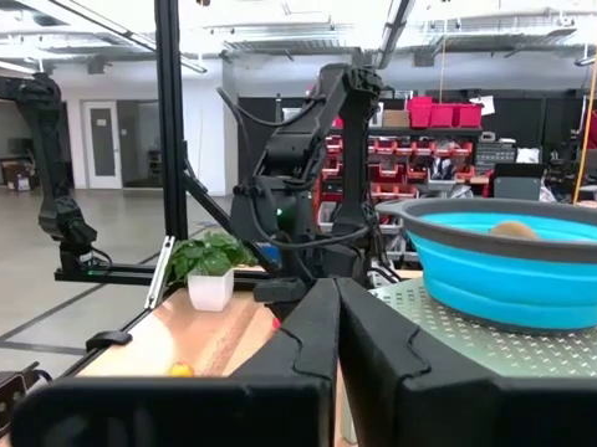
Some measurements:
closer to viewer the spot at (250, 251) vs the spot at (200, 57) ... The spot at (250, 251).
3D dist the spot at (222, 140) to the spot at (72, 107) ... 6.7 ft.
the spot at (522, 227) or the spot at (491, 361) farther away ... The spot at (522, 227).
